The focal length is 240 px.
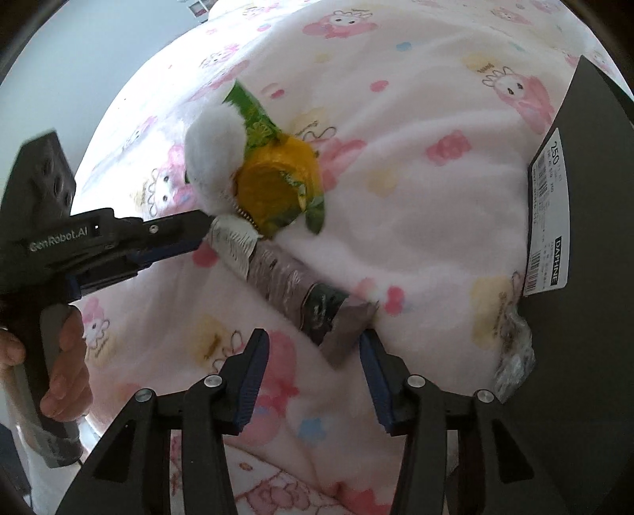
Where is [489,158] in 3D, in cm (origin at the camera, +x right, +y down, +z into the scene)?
(11.4, -7.3, 11.6)

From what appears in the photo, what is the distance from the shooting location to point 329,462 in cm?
10.8

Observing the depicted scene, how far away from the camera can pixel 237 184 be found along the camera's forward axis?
0.155m

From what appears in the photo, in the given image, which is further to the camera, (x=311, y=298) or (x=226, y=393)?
(x=311, y=298)

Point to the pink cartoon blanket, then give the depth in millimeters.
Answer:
[396, 138], 139 millimeters

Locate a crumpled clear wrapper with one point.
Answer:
(511, 357)

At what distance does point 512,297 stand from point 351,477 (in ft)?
0.440

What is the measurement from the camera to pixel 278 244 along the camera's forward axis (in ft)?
0.533

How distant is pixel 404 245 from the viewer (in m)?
0.126

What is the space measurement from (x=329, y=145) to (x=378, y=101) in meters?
0.055

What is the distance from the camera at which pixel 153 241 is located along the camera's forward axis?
11.1cm

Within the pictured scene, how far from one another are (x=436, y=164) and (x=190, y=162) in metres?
0.155

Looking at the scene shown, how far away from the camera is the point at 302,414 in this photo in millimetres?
123

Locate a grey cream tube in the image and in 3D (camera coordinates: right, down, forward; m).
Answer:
(294, 281), at (-0.010, 0.006, 0.133)

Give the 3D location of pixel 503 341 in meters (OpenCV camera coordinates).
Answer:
(0.098, 0.036, 0.094)

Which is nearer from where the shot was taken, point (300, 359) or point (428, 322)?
point (428, 322)

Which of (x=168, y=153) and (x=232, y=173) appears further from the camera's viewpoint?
(x=168, y=153)

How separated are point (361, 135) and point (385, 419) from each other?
0.166 metres

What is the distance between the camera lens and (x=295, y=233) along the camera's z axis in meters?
0.160

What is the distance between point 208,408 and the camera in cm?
6.2

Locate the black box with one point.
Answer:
(587, 238)
